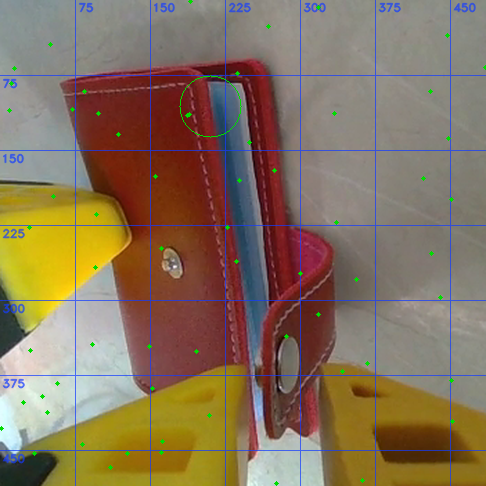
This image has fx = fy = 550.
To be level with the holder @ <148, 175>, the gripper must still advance 6.2 cm.
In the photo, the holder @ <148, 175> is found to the left of the gripper.
